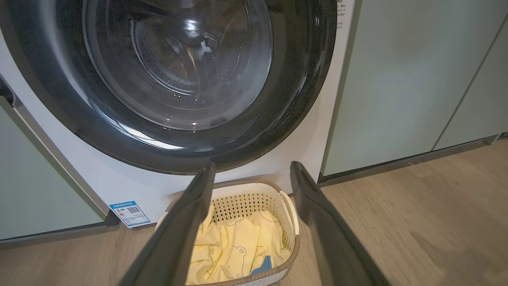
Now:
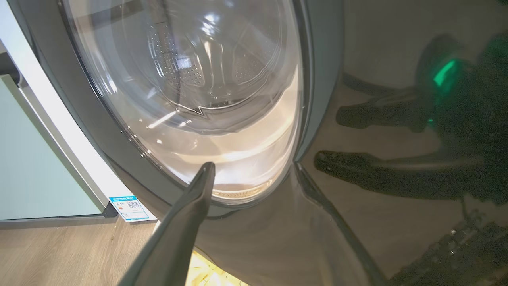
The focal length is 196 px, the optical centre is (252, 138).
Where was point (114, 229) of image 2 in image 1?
[117, 236]
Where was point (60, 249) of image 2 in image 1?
[66, 261]
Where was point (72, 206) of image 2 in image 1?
[74, 217]
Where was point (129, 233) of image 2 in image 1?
[132, 238]
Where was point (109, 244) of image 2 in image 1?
[114, 251]
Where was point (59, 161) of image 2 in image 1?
[58, 174]
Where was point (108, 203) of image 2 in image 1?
[109, 211]
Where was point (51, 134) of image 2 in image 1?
[49, 148]
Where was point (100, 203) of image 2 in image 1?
[101, 211]
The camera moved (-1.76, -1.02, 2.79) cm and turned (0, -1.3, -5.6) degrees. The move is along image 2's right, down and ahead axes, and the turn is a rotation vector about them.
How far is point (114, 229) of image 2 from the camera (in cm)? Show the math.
Match in image 1: (117, 236)
Lens distortion: small
With the camera's turn undone = (117, 236) rotated by (0, 1.3, 5.6) degrees = (115, 221)
Shift in y = 221 − 229 = -8 px, too small to triangulate
Estimated depth ≈ 57.8 cm
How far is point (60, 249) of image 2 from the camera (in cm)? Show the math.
Match in image 1: (66, 261)
Lens distortion: too large to triangulate
Estimated depth ≈ 53.0 cm
